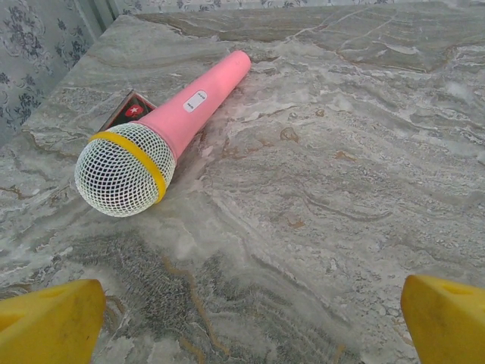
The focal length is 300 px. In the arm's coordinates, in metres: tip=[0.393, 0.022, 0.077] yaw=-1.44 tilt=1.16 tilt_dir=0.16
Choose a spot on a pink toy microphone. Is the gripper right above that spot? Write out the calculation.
Pink toy microphone: at (170, 125)
Spot straight below the gripper: (259, 340)
Gap right in the picture ~ -0.052 m
Gap up in the picture ~ 0.115 m
Picture right, in the arm's axes = (cos(yaw), sin(yaw)) = (cos(-1.44), sin(-1.44)) = (0.130, -0.991)
Picture up, in the arm's axes = (-sin(yaw), cos(yaw)) = (0.991, 0.130)
Move = gap right * picture right + gap up * picture up = -0.052 * (0.130, -0.991) + 0.115 * (0.991, 0.130) = (0.107, 0.066) m
New position = tip + move = (0.393, 0.022) + (0.107, 0.066) = (0.500, 0.088) m
Length of the move = sqrt(0.107**2 + 0.066**2) = 0.126 m
Lined up (within 0.02 m)? 0.126 >= 0.02, so no
